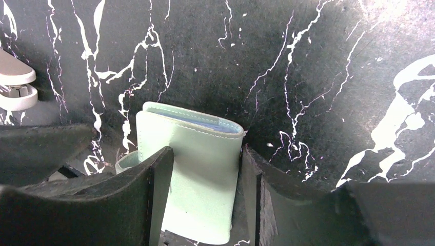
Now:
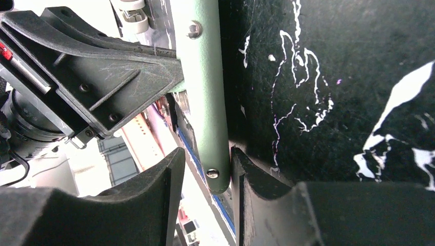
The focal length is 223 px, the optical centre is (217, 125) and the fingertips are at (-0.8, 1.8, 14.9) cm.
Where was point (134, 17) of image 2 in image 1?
[17, 91]
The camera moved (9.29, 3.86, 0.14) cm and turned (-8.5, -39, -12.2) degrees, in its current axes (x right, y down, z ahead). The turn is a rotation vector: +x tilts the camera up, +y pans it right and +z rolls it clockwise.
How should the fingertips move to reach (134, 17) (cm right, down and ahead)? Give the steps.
In image 1: (17, 91)
Lens distortion: small
Corrected for the turn = (17, 91) rotated by (8.5, 39, 12.2) degrees = (214, 50)
Disparity in x = 214 − 134 = 80 px
Pixels from centre = 214 − 217 = -3 px
Depth = (focal length × move right − pixels from centre × move ahead) / disparity = (223 × 9.29 − (-3) × 0.14) / 80 = (2071.67 − (-0.42)) / 80 = 2072.09 / 80 = 25.9 cm
Right of the camera ≈ -9.8 cm
Down from the camera ≈ -12.6 cm
Offset = (right, down, depth) − fingertips = (-9.8, -12.6, 25.9) − (-0.8, 1.8, 14.9) = (-9.0, -14.4, 11.0) cm
Is that point where the fingertips would close? no
